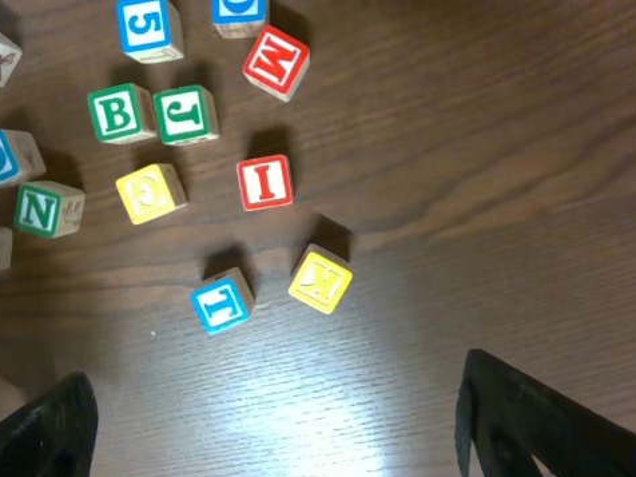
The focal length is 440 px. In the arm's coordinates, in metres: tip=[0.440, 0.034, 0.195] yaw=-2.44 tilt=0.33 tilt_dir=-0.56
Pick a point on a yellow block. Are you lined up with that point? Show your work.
Yellow block: at (324, 278)
Going straight down, the gripper lands at: (296, 259)
Error right in the picture: about 0.017 m
Error up in the picture: about -0.008 m
Picture right, in the arm's axes = (cos(yaw), sin(yaw)) = (cos(-2.44), sin(-2.44)) = (-0.764, -0.645)
Picture up, in the arm's axes = (-sin(yaw), cos(yaw)) = (0.645, -0.764)
Move = error right * picture right + error up * picture up = 0.017 * (-0.764, -0.645) + (-0.008) * (0.645, -0.764) = (-0.018, -0.005) m
Target = tip + move = (0.440, 0.034) + (-0.018, -0.005) = (0.422, 0.029) m
Distance to move = sqrt((-0.018)^2 + (-0.005)^2) = 0.019 m
Lined up (within 0.02 m)? 0.019 < 0.02, so yes
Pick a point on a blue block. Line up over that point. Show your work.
Blue block: at (217, 299)
Going straight down, the gripper lands at: (296, 259)
Error right in the picture: about -0.049 m
Error up in the picture: about -0.024 m
Picture right, in the arm's axes = (cos(yaw), sin(yaw)) = (cos(-2.44), sin(-2.44)) = (-0.764, -0.645)
Picture up, in the arm's axes = (-sin(yaw), cos(yaw)) = (0.645, -0.764)
Move = error right * picture right + error up * picture up = -0.049 * (-0.764, -0.645) + (-0.024) * (0.645, -0.764) = (0.022, 0.050) m
Target = tip + move = (0.440, 0.034) + (0.022, 0.050) = (0.462, 0.084) m
Distance to move = sqrt(0.022^2 + 0.050^2) = 0.055 m
Lined up before the move (within 0.02 m)? 0.055 >= 0.02, so no
